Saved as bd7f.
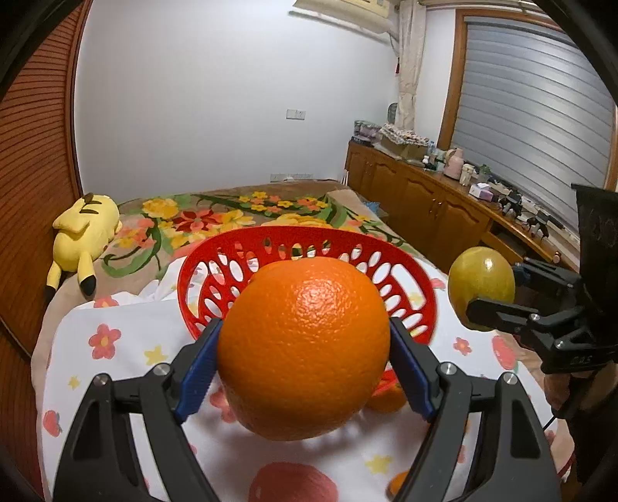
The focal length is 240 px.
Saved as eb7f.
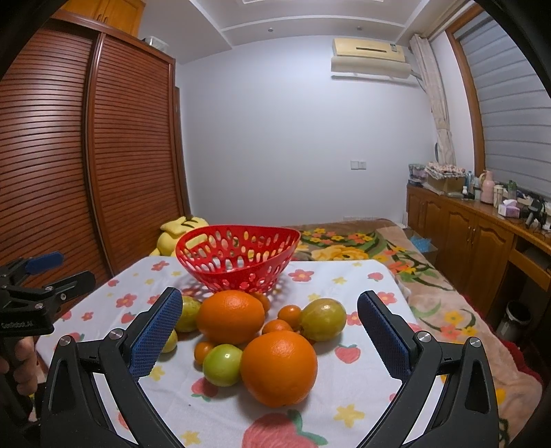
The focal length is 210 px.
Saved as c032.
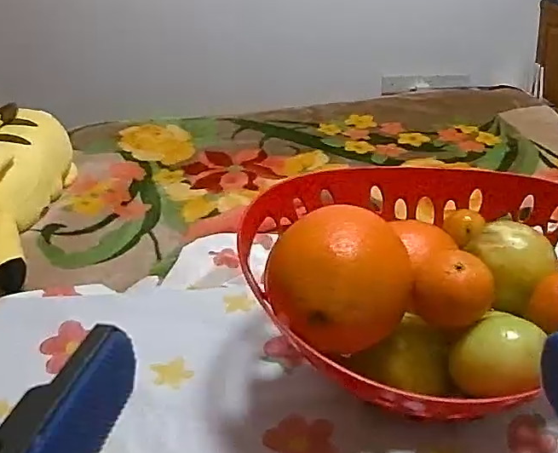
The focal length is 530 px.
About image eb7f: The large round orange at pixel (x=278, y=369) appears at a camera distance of 0.16 meters.
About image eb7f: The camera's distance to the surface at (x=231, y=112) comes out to 2.06 meters.
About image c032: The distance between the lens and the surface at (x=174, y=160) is 1.25 meters.
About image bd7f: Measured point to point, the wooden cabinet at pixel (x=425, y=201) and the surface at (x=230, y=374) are 1.68 meters apart.
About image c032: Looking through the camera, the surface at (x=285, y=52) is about 2.09 meters away.
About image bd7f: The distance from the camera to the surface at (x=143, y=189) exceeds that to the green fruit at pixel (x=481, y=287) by 1.50 meters.
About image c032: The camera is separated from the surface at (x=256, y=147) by 1.29 meters.
